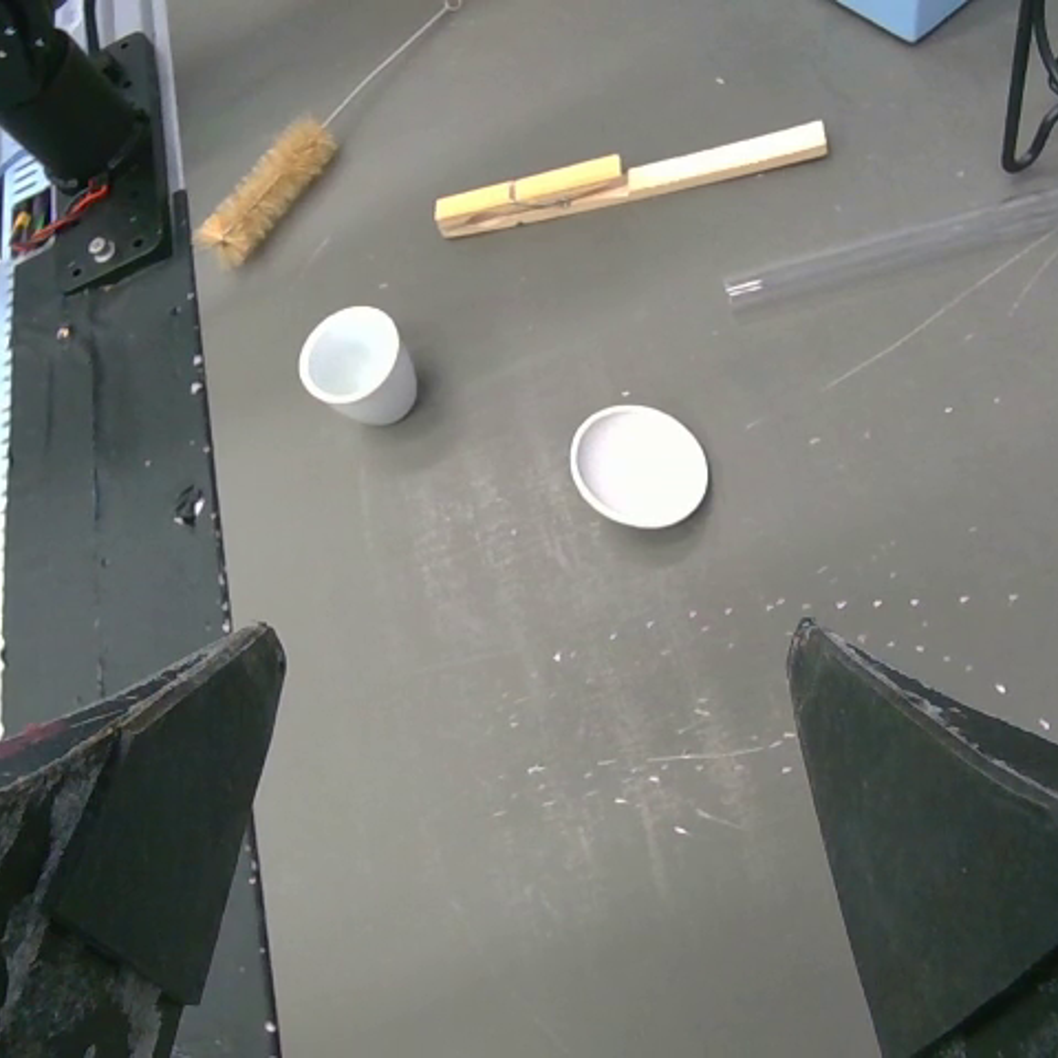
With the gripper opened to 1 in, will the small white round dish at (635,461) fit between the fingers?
no

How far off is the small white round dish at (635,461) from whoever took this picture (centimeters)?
around 33.1 cm

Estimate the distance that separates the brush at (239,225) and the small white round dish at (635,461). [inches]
around 10.1 in

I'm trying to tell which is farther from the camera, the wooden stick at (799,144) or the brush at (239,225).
the brush

